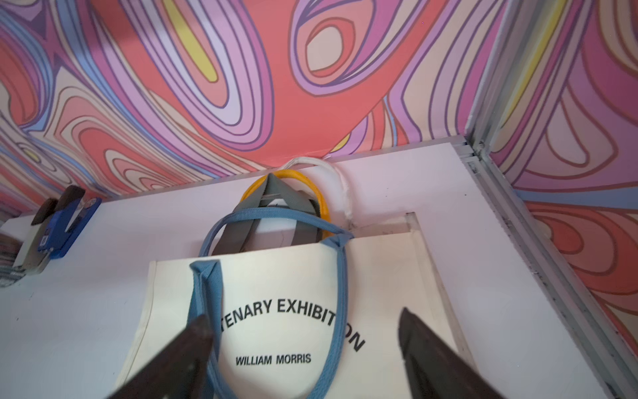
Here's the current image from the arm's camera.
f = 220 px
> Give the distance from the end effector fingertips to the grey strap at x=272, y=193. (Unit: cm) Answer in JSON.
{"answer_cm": 30.5}
